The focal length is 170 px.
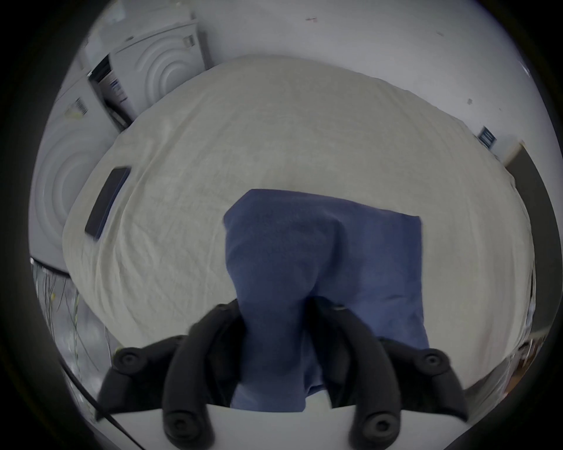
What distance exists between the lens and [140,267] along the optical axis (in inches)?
6.56

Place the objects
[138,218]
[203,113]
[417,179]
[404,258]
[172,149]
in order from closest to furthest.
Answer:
1. [404,258]
2. [138,218]
3. [417,179]
4. [172,149]
5. [203,113]

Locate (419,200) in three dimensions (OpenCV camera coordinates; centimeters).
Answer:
(22.0, -4.1, 20.6)

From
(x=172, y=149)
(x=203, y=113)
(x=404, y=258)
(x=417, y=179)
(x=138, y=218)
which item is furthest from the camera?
(x=203, y=113)

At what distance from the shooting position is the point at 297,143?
0.787ft

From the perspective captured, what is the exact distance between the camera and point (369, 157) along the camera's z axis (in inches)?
9.24

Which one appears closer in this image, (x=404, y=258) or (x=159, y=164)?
(x=404, y=258)

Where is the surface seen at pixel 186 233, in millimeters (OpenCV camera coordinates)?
(-118, 10, 185)

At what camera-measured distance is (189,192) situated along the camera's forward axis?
0.21m

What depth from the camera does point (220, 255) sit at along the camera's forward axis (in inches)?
6.90

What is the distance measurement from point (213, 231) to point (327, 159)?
0.610 feet

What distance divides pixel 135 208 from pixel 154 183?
0.05 meters

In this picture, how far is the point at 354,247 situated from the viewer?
16.8 cm

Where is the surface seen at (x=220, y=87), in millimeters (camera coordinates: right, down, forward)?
(-179, -402, 353)

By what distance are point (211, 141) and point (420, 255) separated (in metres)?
0.36

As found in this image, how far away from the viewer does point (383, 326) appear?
0.14m

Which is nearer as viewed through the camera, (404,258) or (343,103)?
(404,258)

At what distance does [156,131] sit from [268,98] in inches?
10.78

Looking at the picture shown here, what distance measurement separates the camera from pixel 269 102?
29.6cm

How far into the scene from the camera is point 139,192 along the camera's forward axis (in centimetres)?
20.8

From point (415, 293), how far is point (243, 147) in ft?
1.04

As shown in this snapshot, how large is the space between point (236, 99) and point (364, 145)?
0.30 m

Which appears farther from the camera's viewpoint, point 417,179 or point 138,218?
point 417,179
